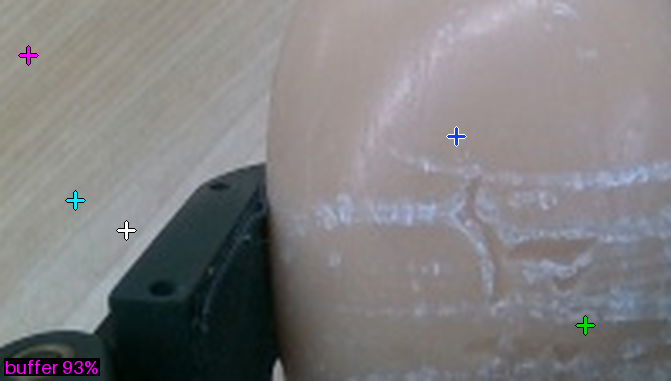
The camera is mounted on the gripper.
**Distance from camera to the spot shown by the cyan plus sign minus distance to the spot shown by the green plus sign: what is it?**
The depth gap between the spot shown by the green plus sign and the farther spot shown by the cyan plus sign is 0.108 m.

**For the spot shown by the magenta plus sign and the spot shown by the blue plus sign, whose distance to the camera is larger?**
From the camera's viewpoint, the farther of the spot shown by the magenta plus sign and the spot shown by the blue plus sign is the spot shown by the magenta plus sign.

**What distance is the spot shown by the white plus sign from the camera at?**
The camera is separated from the spot shown by the white plus sign by 0.174 m.

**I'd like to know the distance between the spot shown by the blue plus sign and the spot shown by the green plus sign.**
The spot shown by the blue plus sign and the spot shown by the green plus sign sit about 0.022 m from each other.

